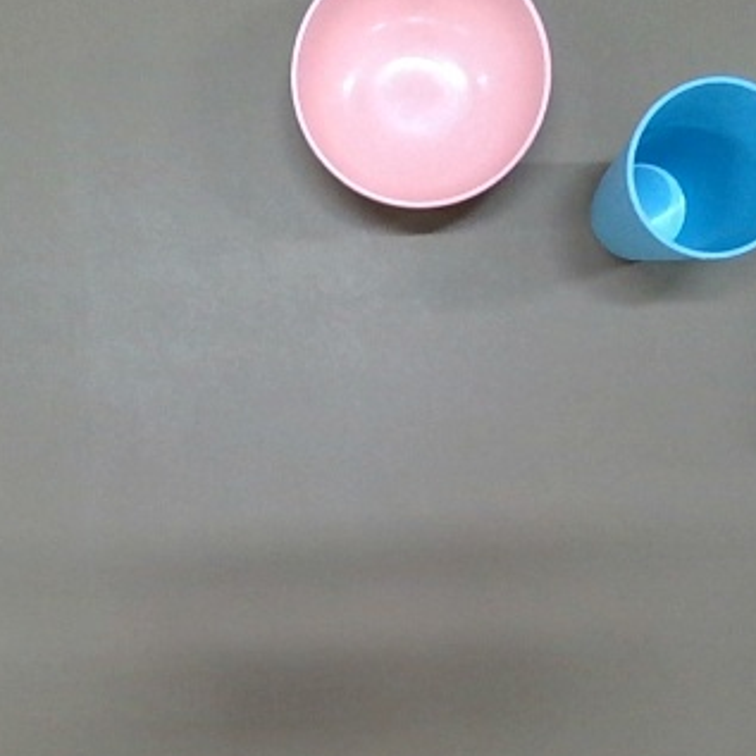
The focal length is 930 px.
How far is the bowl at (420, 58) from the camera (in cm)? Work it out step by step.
Physical size ≈ 13.5 cm
Opposite edges: (292, 73), (549, 73)
Size in pixels = 549 - 292 = 257 px
Distance from the camera = focal length * physical size / size in pixels = 930 * 13.5 / 257 = 48.9 cm
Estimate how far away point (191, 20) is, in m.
0.527
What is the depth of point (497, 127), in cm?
50.2
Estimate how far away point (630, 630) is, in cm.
55.6
